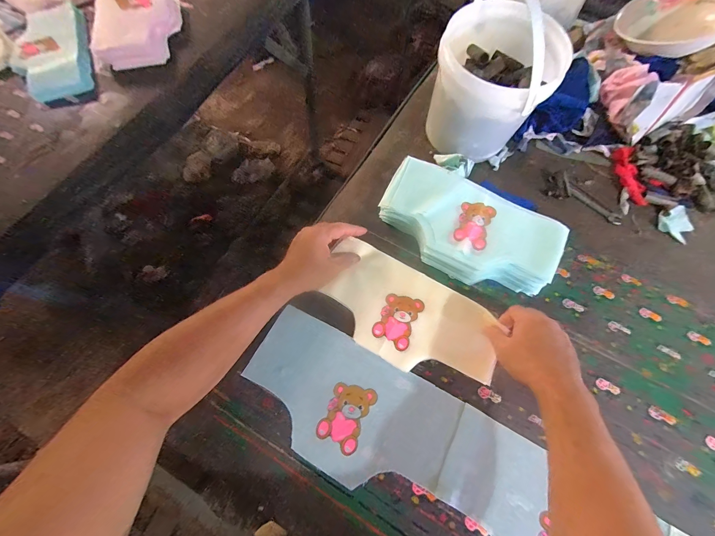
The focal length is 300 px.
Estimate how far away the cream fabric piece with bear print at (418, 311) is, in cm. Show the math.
Edge pixels: (321, 289), (491, 380)
Actual span: about 30.0 cm
Span in the image = sqrt((491 - 321)^2 + (380 - 289)^2) = 193 px
Distance = focal length * actual span / span in the image = 300 * 30.0 / 193 = 46.6 cm
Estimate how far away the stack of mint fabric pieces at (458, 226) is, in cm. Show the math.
Edge pixels: (385, 192), (555, 273)
Actual span: about 31.8 cm
Span in the image = sqrt((555 - 385)^2 + (273 - 192)^2) = 188 px
Distance = focal length * actual span / span in the image = 300 * 31.8 / 188 = 50.7 cm
